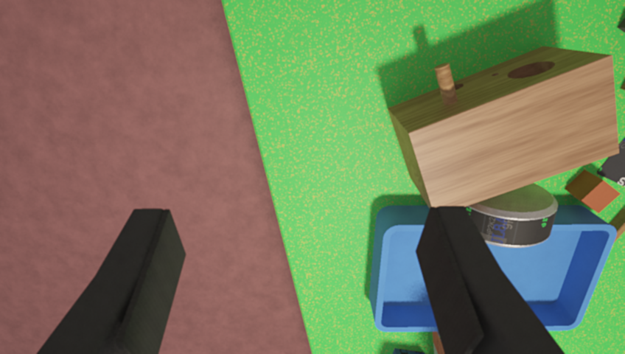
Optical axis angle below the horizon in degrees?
66
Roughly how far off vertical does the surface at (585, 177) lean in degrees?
0
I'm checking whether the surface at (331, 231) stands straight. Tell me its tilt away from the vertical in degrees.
90
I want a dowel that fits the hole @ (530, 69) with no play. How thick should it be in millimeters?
33
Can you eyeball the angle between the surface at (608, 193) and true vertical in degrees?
90
